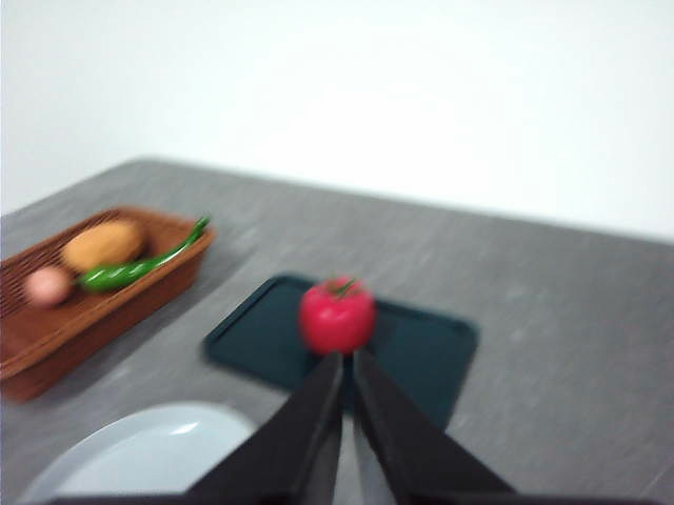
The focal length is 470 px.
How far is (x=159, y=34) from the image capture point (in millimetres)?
855

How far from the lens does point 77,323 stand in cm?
46.0

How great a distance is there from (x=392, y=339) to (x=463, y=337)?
76 mm

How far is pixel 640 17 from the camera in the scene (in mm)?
561

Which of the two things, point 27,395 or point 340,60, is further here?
point 340,60

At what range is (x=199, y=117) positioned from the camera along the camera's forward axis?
91.4 centimetres

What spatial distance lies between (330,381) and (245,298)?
1.640ft

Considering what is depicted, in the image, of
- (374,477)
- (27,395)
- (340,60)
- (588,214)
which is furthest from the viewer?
(340,60)

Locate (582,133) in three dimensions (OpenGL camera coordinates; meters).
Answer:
(0.324, 0.161, -0.651)

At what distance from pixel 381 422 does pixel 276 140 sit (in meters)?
0.83

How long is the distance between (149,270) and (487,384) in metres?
0.41

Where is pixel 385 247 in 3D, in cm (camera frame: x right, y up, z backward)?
(5.8, 0.5, -67.6)

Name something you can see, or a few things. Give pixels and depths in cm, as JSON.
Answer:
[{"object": "tomato", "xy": [335, 314], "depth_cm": 45.2}, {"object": "tray", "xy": [421, 352], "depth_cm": 48.9}]

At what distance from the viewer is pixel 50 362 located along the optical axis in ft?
1.49

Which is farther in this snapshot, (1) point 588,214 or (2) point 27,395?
(1) point 588,214

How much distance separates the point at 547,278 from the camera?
59.9 cm

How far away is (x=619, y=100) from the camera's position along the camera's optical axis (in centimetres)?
61.3

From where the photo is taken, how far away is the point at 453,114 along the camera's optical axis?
712mm
